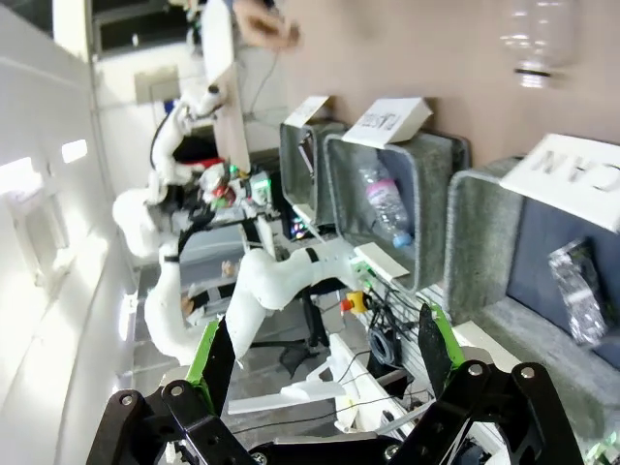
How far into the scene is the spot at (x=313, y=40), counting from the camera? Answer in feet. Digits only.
2.6

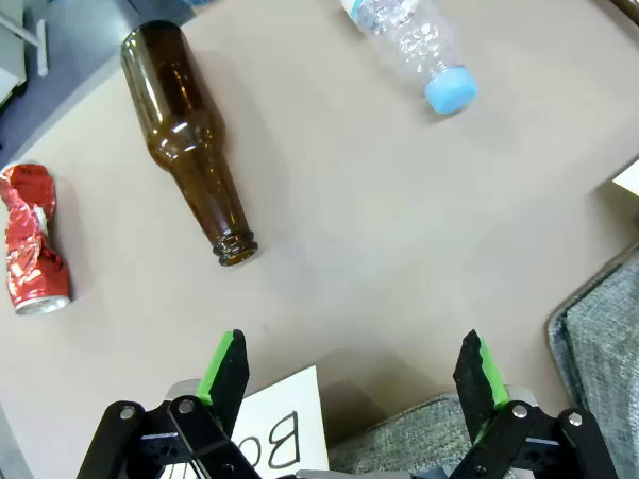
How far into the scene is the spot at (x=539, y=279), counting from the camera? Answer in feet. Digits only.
0.7

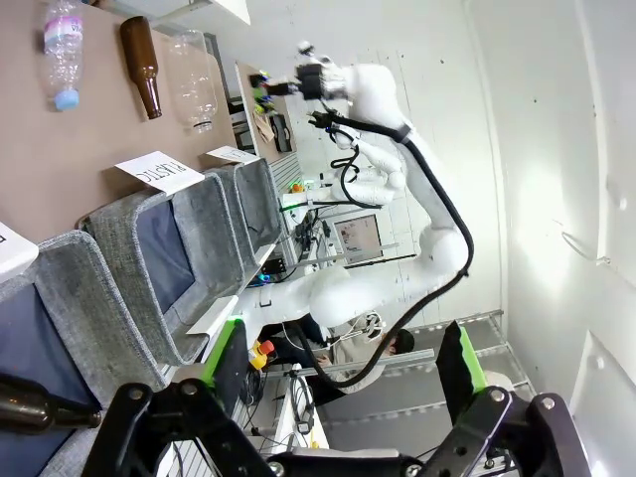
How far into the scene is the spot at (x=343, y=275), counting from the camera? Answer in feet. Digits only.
3.1

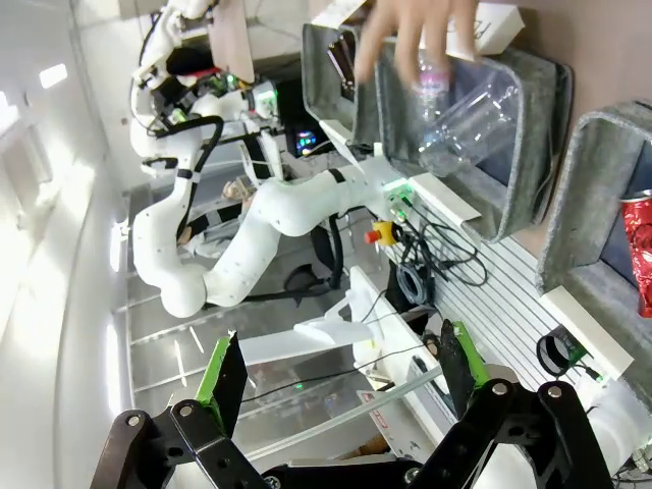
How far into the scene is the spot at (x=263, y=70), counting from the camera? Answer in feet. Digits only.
5.8

